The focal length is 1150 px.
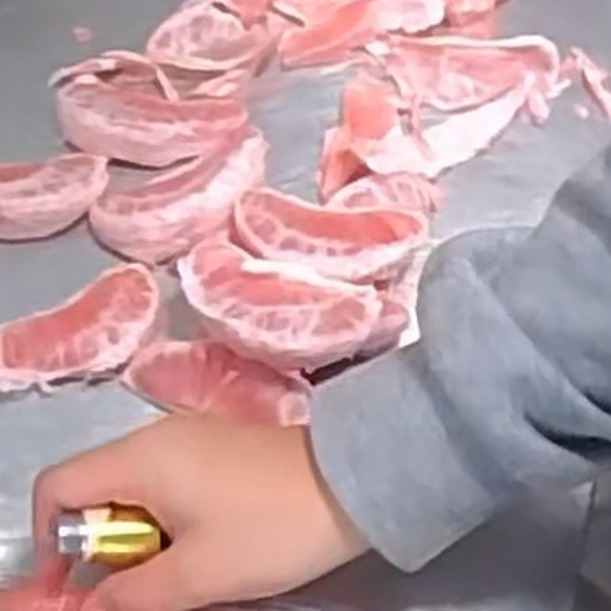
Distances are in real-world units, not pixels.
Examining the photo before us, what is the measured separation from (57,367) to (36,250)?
0.278ft

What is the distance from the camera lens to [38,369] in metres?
0.53

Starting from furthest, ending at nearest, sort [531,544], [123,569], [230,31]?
[230,31], [531,544], [123,569]

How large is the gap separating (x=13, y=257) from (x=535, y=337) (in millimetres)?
312

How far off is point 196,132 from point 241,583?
10.15 inches

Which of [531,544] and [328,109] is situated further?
[328,109]

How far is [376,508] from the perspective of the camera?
40.0cm

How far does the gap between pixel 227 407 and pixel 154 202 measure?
112mm

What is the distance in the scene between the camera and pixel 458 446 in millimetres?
387

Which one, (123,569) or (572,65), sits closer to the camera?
(123,569)

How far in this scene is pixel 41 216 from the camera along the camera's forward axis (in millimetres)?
561

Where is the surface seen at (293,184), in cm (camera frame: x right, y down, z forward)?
(-0.7, -6.3, 59.7)

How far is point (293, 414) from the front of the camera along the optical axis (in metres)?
0.51

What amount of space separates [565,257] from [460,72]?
27.7 cm

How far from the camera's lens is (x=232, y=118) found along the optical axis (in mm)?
598

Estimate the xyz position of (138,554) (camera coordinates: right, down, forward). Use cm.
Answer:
(-6.2, 9.2, 43.2)

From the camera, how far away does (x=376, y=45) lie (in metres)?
0.63

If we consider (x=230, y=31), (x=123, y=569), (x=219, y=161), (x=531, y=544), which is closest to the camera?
(x=123, y=569)

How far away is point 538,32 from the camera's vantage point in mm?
664

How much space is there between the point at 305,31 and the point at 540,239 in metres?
0.29

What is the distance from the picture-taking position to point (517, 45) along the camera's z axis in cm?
63.2

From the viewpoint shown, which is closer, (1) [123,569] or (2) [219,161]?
(1) [123,569]

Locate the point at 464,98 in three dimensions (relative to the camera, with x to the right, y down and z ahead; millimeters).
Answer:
(86, -112, 620)
